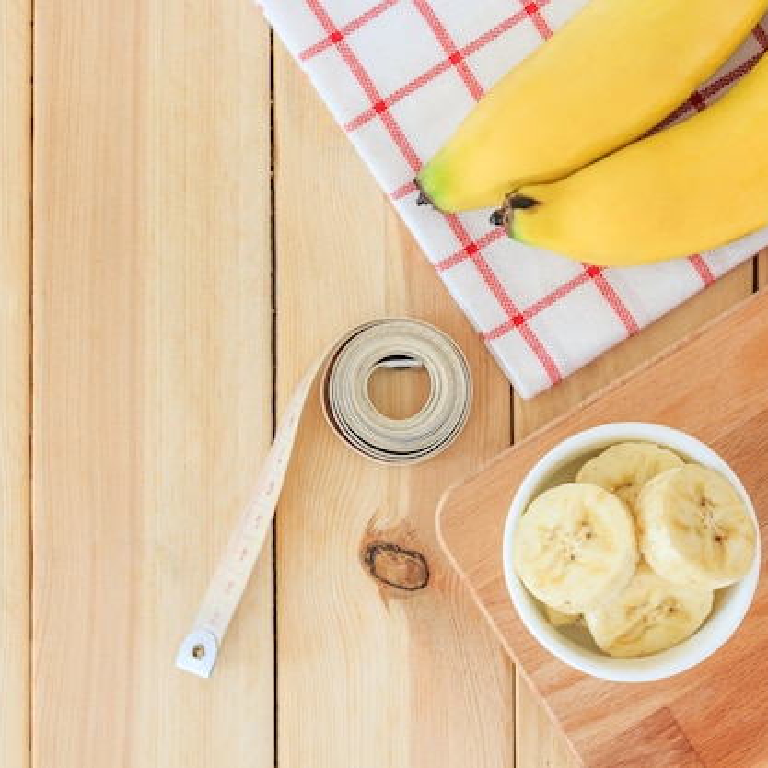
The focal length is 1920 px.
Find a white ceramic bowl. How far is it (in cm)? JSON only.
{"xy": [579, 636], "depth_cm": 57.5}
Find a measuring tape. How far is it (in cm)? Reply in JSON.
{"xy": [354, 433], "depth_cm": 61.5}
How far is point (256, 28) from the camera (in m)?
0.63
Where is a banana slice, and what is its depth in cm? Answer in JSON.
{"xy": [649, 616], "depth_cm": 56.2}
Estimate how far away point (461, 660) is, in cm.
62.8
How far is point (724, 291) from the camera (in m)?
0.62
